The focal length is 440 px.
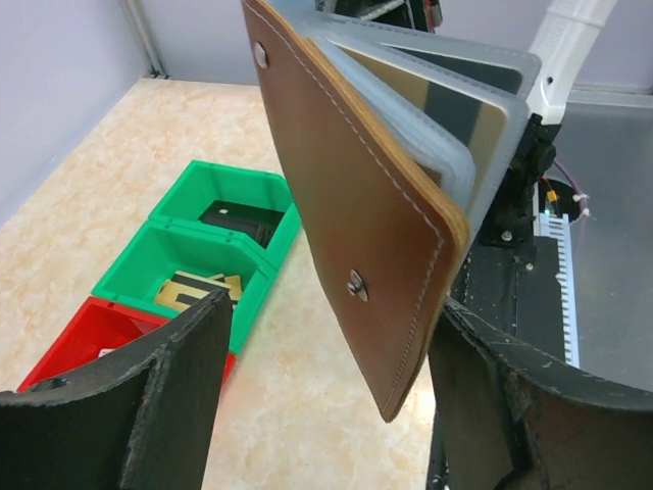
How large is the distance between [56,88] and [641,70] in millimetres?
1027

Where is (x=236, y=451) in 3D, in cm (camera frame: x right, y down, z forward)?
(-9.5, 21.7, 46.0)

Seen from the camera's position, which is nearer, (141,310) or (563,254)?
(141,310)

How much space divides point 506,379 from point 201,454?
82 mm

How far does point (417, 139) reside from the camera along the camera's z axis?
74 millimetres

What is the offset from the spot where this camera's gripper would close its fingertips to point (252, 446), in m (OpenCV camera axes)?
(-0.078, 0.193, 0.312)

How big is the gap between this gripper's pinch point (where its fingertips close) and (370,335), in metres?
0.029

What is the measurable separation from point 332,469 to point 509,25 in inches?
29.20

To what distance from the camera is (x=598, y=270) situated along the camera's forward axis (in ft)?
1.822

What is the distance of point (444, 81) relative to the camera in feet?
0.295

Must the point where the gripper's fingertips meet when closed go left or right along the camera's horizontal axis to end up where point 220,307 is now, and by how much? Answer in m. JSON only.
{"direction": "left", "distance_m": 0.032}

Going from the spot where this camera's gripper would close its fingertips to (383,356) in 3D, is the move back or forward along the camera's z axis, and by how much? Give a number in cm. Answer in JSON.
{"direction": "back", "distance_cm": 2.9}

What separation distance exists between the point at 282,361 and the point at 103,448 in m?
0.465

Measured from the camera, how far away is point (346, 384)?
495mm

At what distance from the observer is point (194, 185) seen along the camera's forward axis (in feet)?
2.082

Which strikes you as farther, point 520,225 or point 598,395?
point 520,225

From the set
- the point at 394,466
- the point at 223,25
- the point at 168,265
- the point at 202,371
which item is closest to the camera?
the point at 202,371

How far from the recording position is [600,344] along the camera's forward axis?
493 mm

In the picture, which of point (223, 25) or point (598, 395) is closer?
point (598, 395)

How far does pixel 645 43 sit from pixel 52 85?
39.90 inches

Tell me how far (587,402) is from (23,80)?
899 mm

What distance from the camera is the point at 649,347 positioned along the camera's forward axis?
485mm

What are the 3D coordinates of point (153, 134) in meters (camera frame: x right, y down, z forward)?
(-0.327, -0.209, 0.829)

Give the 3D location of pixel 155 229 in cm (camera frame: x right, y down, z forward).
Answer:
(-22.0, -2.0, 56.7)

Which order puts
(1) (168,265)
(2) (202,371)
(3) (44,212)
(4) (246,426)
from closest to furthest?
(2) (202,371) < (4) (246,426) < (1) (168,265) < (3) (44,212)

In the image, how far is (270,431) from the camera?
1.542 feet

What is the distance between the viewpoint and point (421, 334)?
9.0 centimetres
